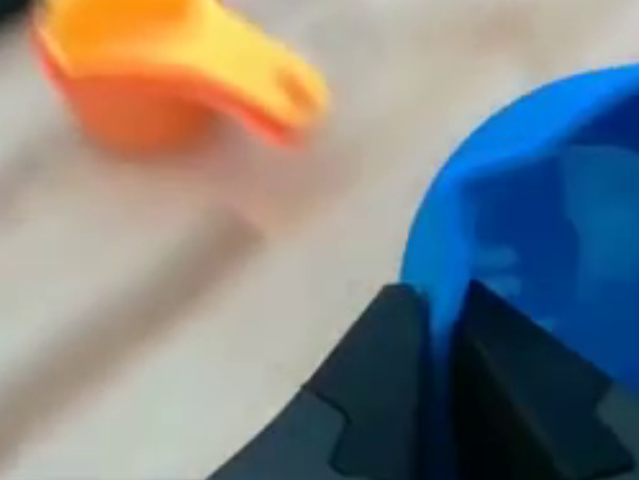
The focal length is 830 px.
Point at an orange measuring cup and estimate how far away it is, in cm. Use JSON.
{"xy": [160, 62], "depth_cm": 34.4}
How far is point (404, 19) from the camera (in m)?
0.45
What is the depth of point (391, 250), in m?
0.35
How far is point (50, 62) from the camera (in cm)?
35.8
